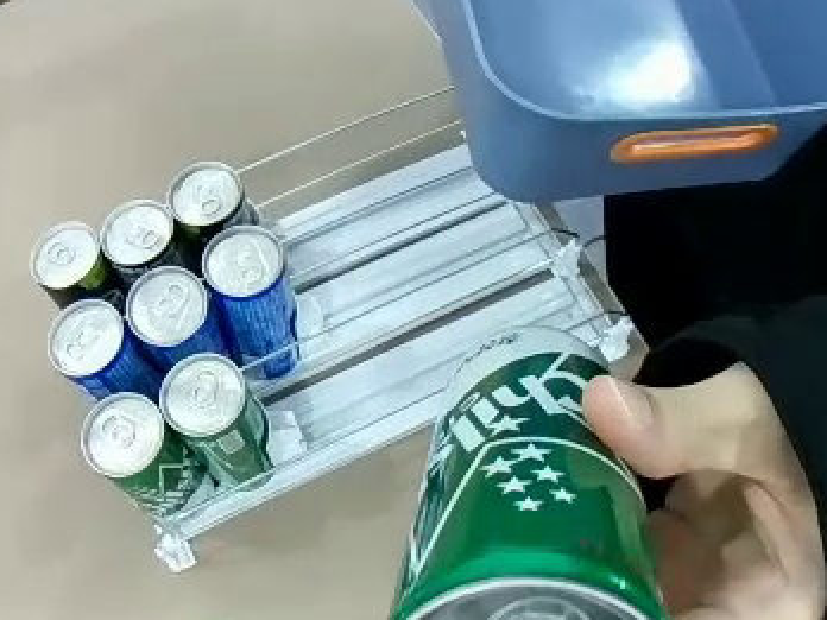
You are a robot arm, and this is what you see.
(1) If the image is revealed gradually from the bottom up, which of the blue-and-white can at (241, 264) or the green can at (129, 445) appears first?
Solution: the green can
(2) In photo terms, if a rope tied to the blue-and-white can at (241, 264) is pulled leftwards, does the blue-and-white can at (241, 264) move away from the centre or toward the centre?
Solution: away from the centre
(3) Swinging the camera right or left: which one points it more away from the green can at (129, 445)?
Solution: right
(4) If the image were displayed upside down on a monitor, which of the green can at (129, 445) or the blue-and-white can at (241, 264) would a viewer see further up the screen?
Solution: the green can
